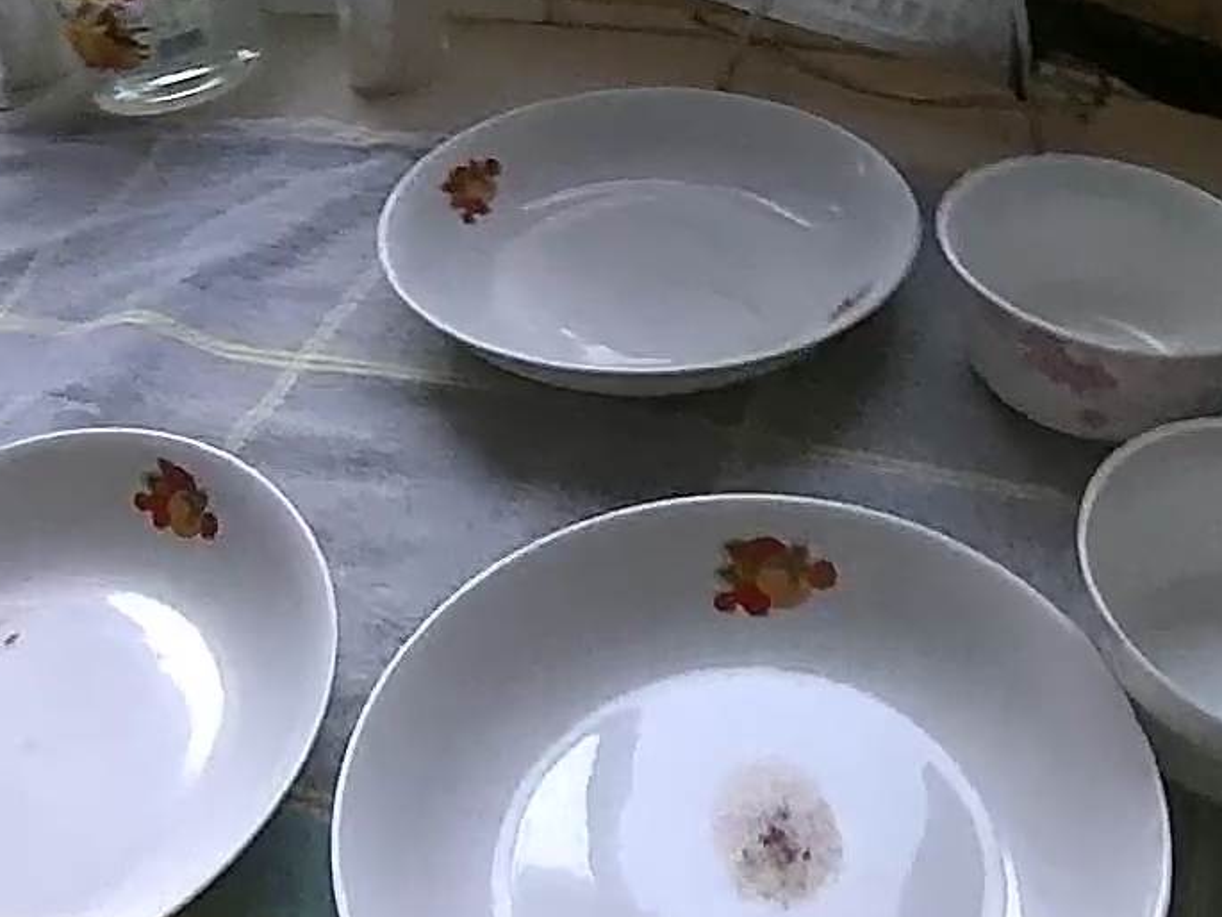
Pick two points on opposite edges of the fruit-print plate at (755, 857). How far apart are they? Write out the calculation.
Actual size ≈ 17.8 cm
Edges: (334, 853), (1171, 853)
Size in the image = 1171 - 334 = 837 px
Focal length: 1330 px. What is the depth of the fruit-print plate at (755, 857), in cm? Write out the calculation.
Depth = focal length * actual size / size in the image = 1330 * 17.8 / 837 = 28.3 cm
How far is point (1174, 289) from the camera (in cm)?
41.9
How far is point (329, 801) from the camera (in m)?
0.31
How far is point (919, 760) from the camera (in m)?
0.32
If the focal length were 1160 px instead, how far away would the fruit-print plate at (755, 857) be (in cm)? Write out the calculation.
Depth = focal length * actual size / size in the image = 1160 * 17.8 / 837 = 24.7 cm
